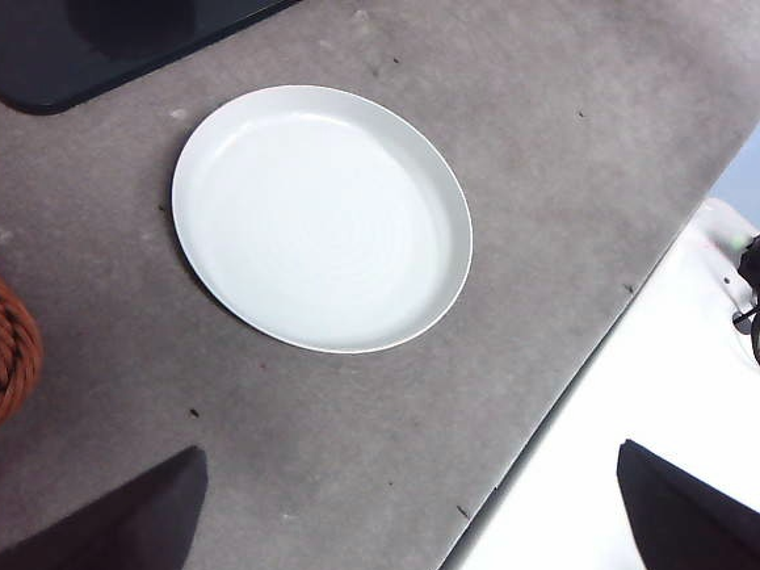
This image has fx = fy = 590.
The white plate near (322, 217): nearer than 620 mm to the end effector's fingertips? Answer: yes
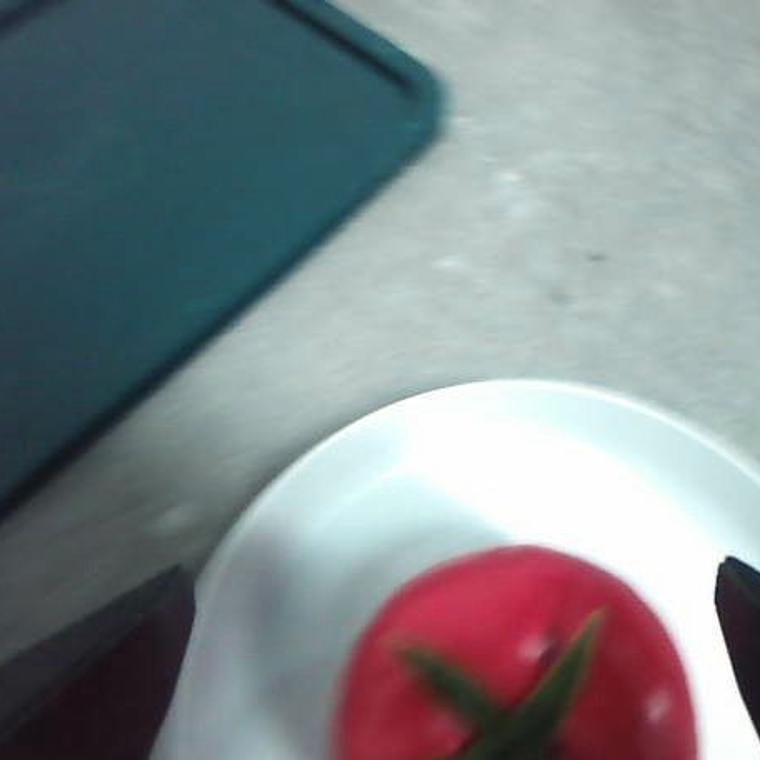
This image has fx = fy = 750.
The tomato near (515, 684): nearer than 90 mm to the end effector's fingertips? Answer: yes
